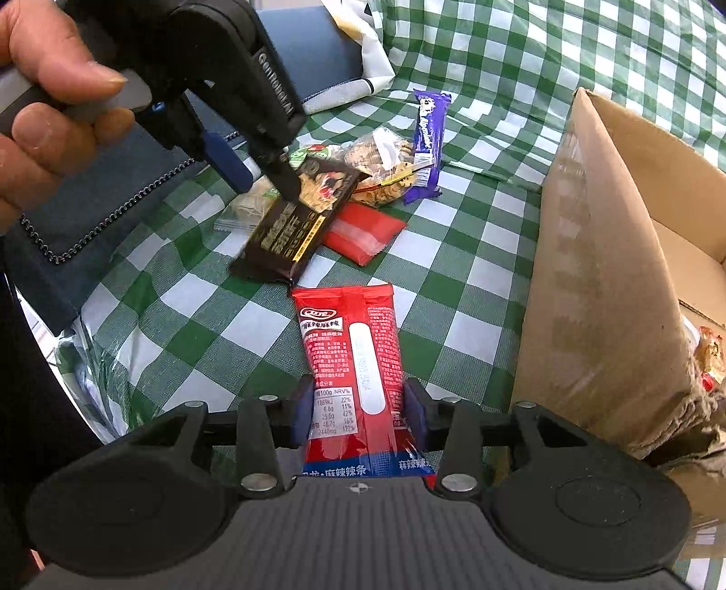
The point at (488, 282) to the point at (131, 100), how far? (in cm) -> 24.5
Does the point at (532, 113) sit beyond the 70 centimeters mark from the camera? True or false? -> false
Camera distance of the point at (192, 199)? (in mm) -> 249
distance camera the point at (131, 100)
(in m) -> 0.099
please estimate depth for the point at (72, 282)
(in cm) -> 18.4
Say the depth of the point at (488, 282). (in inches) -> 9.3
